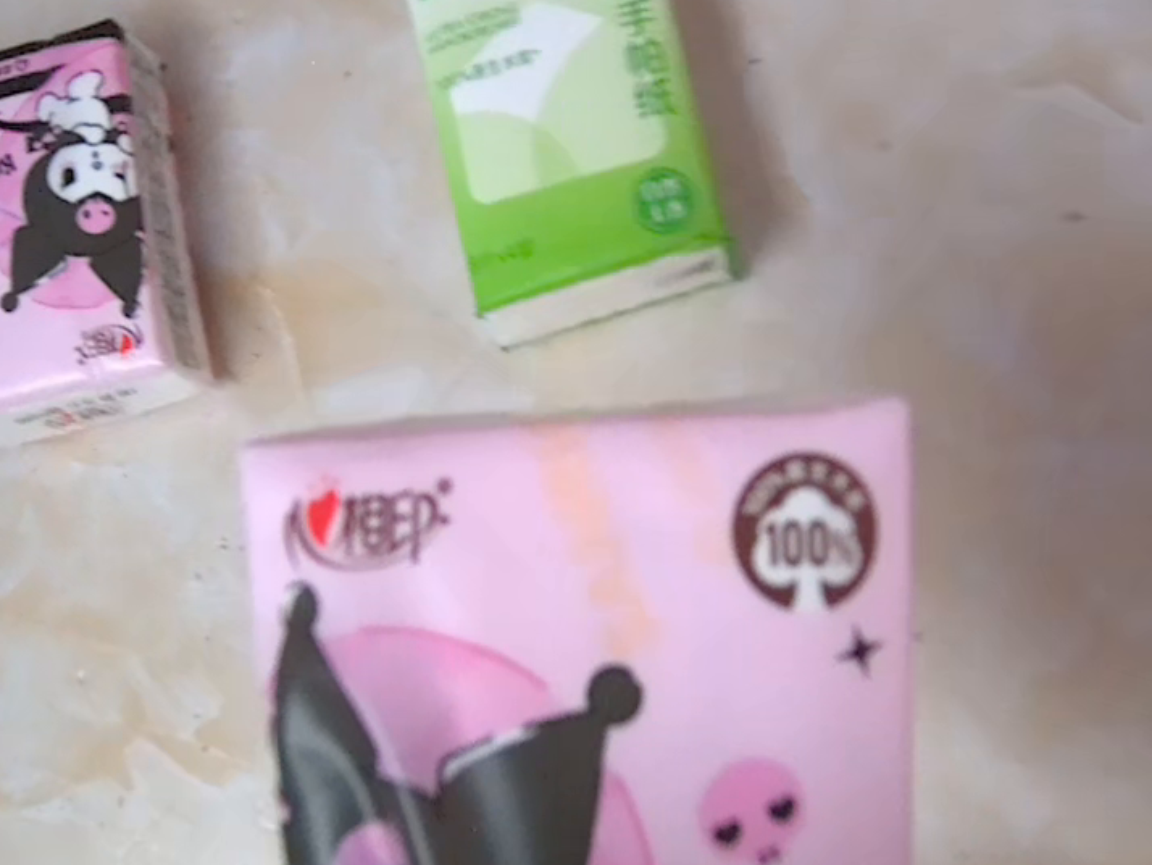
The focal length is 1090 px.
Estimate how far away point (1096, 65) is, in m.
0.232
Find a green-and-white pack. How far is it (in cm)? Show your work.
Position in the image: (571, 126)
Edge pixels: (443, 147), (689, 86)
Span in pixels = √((689 − 443)² + (147 − 86)²) = 253 px
Physical span ≈ 5.0 cm
Distance = focal length × physical span ÷ span in pixels = 1090 × 5.0 ÷ 253 = 21.5 cm
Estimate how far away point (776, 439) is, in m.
0.081
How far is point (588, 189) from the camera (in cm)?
21.1
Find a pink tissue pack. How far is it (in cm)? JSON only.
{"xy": [581, 623], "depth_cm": 8.0}
